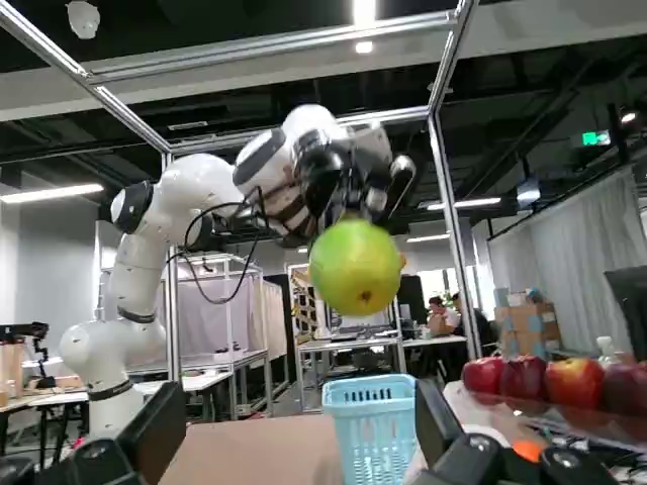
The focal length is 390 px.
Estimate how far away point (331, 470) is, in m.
0.895
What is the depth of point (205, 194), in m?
0.729
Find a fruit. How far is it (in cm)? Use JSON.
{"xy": [356, 263], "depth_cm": 32.0}
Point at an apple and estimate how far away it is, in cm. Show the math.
Location: (481, 373)
Edges: (483, 358), (483, 403)
Size in the image = 403 - 358 = 45 px
Real size ≈ 7.1 cm
Depth = focal length · real size / size in the image = 390 · 7.1 / 45 = 61.5 cm
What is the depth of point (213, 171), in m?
0.728
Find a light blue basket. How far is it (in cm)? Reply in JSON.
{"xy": [371, 409], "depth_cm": 75.6}
